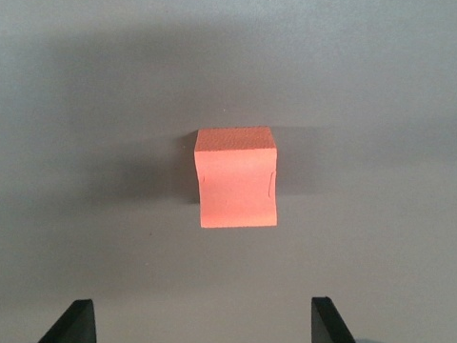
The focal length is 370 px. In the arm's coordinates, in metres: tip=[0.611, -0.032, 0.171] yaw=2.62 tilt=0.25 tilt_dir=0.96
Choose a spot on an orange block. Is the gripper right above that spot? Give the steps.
Orange block: at (235, 158)
Where the gripper would land: (215, 190)
Gap right in the picture ≈ 0.015 m
Gap up in the picture ≈ 0.025 m
Picture right, in the arm's axes = (cos(yaw), sin(yaw)) = (cos(2.62), sin(2.62)) = (-0.867, 0.498)
Picture up, in the arm's axes = (-sin(yaw), cos(yaw)) = (-0.498, -0.867)
Move = gap right × picture right + gap up × picture up = 0.015 × (-0.867, 0.498) + 0.025 × (-0.498, -0.867) = (-0.025, -0.014) m
Goal = tip + move = (0.611, -0.032) + (-0.025, -0.014) = (0.586, -0.046) m
Length of the move = √((-0.025)² + (-0.014)²) = 0.029 m
Lined up (within 0.02 m)? 0.029 ≥ 0.02, so no
